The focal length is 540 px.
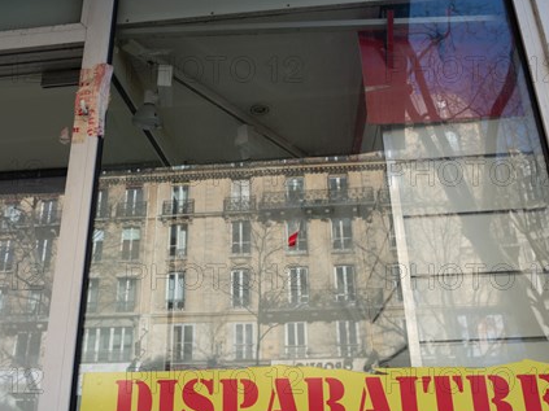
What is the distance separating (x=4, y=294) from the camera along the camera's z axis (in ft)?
6.46

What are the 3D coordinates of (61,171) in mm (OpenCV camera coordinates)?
(-630, -100, 1579)

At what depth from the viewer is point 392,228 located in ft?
4.99

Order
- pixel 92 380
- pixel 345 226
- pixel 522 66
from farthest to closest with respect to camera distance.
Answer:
pixel 345 226 > pixel 522 66 > pixel 92 380

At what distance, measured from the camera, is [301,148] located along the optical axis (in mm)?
2034

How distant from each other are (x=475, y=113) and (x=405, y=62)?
25cm

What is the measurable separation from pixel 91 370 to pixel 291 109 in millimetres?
1289

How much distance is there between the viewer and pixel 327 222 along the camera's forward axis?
182 centimetres

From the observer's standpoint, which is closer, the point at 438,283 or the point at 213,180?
the point at 438,283

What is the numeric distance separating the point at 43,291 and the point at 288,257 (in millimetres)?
758

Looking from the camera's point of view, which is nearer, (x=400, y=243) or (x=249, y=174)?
(x=400, y=243)

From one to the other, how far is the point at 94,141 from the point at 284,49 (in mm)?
713

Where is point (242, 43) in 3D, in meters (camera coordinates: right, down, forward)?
(-0.10, -0.48, 1.61)

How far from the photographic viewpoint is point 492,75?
1.35 meters

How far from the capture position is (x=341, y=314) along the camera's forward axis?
1626 millimetres

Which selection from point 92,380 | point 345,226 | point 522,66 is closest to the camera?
point 92,380

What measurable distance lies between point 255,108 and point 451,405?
4.36 feet

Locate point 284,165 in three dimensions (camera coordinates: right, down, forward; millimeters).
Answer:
(37, -147, 1984)

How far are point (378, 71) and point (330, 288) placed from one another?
647 mm

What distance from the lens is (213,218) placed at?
169 centimetres

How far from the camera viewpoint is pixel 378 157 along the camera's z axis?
1.62 metres

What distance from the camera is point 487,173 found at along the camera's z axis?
1285 millimetres

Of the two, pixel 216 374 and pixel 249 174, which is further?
pixel 249 174
